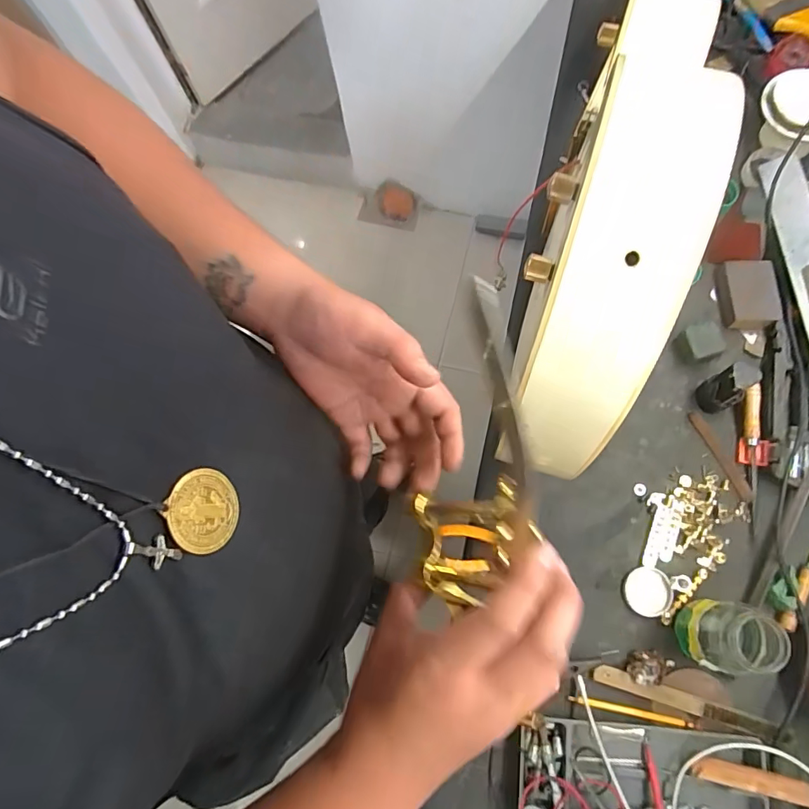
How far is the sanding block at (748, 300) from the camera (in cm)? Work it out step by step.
Opposite edges: (749, 260), (749, 332)
Real size parallel to the image plane ≈ 10.6 cm
Size in pixels = 332 - 260 = 72 px
Focal length ≈ 480 px
Depth = focal length · real size / size in pixels = 480 · 10.6 / 72 = 70.7 cm
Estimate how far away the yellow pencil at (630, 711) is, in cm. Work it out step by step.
Opposite edges: (568, 698), (693, 726)
Real size parallel to the image plane ≈ 15.2 cm
Size in pixels = √((693 - 568)² + (726 - 698)²) = 128 px
Depth = focal length · real size / size in pixels = 480 · 15.2 / 128 = 57.0 cm
